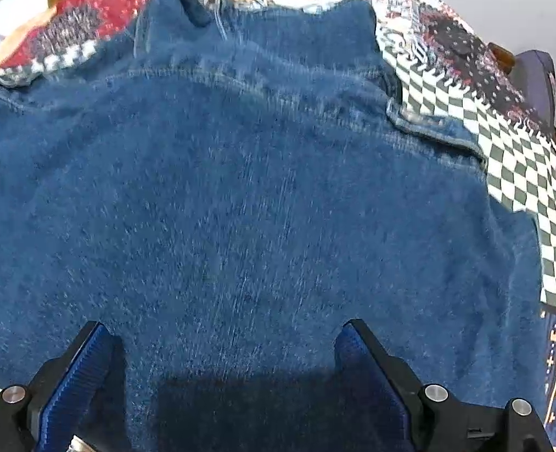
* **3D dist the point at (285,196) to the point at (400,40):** 10in
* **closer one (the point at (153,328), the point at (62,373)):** The point at (62,373)
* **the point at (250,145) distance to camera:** 7in
